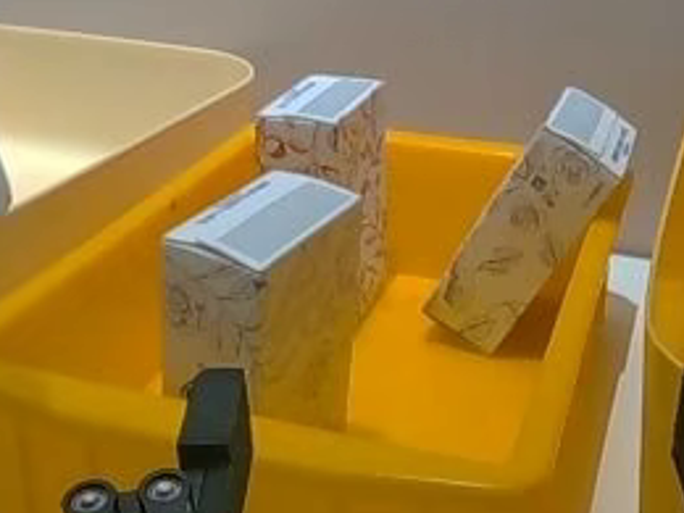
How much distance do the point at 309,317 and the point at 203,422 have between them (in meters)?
0.157

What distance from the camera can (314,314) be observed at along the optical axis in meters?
0.321

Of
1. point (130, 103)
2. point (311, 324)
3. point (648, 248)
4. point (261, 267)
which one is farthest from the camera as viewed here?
point (130, 103)

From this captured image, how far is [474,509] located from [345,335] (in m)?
0.108

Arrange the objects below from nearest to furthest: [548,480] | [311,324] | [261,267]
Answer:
[548,480] → [261,267] → [311,324]

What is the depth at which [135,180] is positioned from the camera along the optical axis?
1.462ft

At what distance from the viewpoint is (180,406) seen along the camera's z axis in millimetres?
278

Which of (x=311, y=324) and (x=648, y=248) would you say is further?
(x=648, y=248)

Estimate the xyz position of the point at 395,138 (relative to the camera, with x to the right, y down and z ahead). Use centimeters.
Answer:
(2.5, -5.5, 47.9)

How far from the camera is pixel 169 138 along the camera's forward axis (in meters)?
0.468

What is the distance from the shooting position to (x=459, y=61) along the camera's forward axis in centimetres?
52.7

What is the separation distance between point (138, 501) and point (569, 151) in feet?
0.869

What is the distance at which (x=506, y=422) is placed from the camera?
15.42 inches

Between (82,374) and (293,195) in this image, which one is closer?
(293,195)

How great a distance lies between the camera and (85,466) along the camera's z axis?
0.292 metres

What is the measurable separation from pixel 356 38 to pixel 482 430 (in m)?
0.244

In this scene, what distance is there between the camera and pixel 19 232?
38.5 cm

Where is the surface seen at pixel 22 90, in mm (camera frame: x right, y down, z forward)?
(-194, -102, 636)

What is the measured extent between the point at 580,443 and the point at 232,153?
19.7cm

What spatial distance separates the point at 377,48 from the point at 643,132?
145mm

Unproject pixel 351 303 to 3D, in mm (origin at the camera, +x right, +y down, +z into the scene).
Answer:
(3, 15, 345)

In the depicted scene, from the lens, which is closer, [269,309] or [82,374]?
[269,309]

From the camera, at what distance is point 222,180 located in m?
0.447
